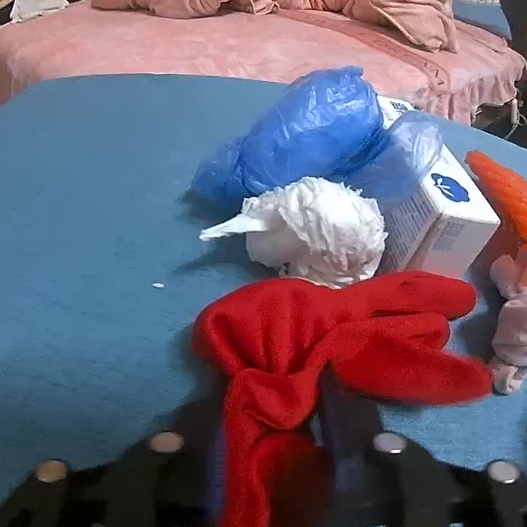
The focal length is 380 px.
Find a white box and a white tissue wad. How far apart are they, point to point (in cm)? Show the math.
White box: pixel (441, 227), depth ~ 12.4 cm
White tissue wad: pixel (313, 230), depth ~ 12.6 cm
Difference across the image ~ 4.5 cm
Depth difference = 12.6 - 12.4 = 0.2 cm
Straight-line distance = sqrt(difference across the image**2 + depth difference**2) = sqrt(4.5**2 + 0.2**2) = 4.5 cm
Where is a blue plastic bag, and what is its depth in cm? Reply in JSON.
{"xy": [324, 130], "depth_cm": 13.8}
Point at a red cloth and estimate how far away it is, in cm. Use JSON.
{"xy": [273, 333], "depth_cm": 11.3}
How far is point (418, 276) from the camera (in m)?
0.133
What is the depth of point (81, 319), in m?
0.139
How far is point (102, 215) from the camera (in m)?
0.179
